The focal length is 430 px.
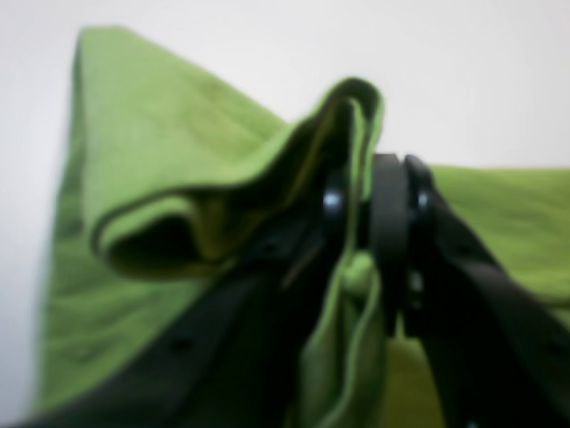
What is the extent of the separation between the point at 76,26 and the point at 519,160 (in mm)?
254

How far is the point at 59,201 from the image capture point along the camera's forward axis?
21.7cm

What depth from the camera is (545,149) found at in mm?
228

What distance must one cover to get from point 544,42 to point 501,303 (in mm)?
267

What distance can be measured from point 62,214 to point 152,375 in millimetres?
174

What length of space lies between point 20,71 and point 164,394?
0.782 feet

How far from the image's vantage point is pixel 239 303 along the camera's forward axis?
7.4cm

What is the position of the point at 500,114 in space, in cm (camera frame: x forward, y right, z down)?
(23.6, 12.8, -6.0)

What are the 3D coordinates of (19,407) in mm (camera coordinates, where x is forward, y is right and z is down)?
(185, -99, 74)

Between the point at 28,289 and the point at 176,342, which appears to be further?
the point at 28,289

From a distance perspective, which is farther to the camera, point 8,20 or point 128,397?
point 8,20

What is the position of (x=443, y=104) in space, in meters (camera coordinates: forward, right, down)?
(0.238, 0.092, -0.064)

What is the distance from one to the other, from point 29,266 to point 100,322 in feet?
0.152

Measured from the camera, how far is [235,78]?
24.3cm

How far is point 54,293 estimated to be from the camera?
194 millimetres

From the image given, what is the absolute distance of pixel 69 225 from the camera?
212 millimetres

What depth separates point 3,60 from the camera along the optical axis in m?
0.246

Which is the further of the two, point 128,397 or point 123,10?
point 123,10

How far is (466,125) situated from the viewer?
0.764 ft

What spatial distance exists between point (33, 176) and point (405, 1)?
22.8 centimetres

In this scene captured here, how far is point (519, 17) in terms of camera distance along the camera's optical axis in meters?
0.263
